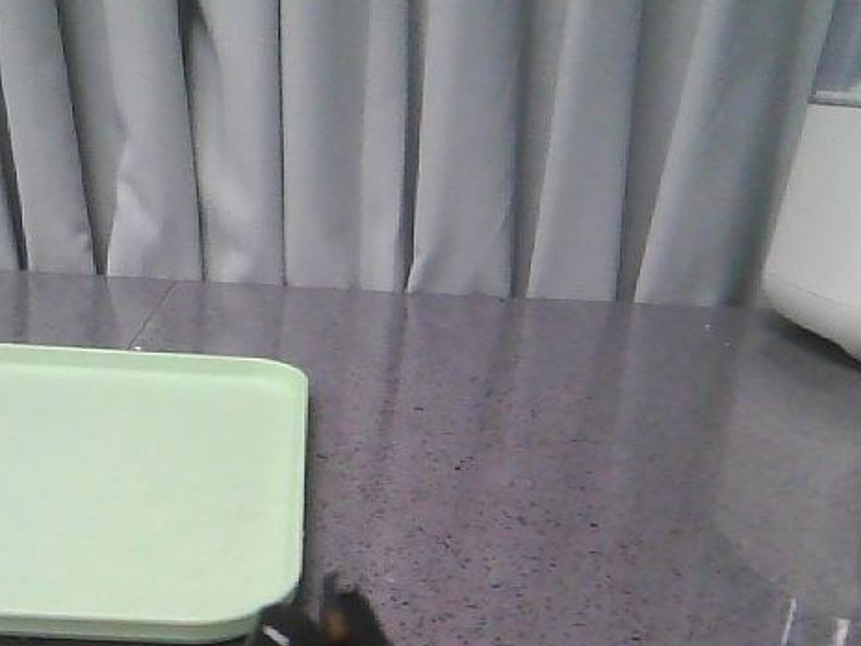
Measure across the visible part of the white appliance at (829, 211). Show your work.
True span ≈ 14.6 cm
Edge pixels: (829, 106), (829, 338)
Apparent span = 338 - 106 = 232 px
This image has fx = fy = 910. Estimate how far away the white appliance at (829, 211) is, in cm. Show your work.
Depth = focal length × true span / apparent span = 910 × 14.6 / 232 = 57.3 cm
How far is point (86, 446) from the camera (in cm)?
41.7
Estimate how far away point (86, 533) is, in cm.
34.4
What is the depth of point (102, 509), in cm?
36.2
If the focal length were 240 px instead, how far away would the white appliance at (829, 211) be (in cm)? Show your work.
Depth = focal length × true span / apparent span = 240 × 14.6 / 232 = 15.1 cm
